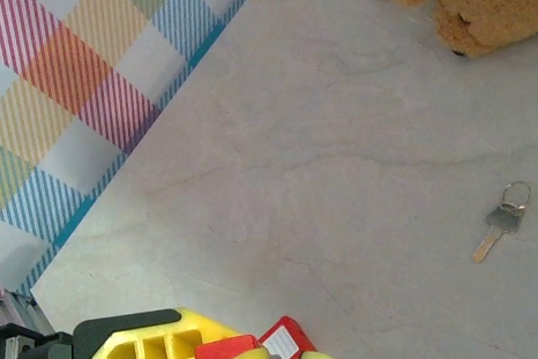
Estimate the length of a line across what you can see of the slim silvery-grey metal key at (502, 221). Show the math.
Real span ≈ 7.1 cm
Endpoints: (475, 262), (527, 185)
Span in pixels = √((527 - 475)² + (262 - 185)²) = 93 px
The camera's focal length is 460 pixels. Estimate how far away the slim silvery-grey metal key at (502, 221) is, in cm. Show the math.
Distance = focal length × real span / span in pixels = 460 × 7.1 / 93 = 35.1 cm
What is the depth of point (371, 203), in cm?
40.7
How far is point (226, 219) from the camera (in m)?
0.491
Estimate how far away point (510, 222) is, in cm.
33.5
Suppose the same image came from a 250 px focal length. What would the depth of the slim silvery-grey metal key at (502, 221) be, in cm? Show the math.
Distance = focal length × real span / span in pixels = 250 × 7.1 / 93 = 19.1 cm
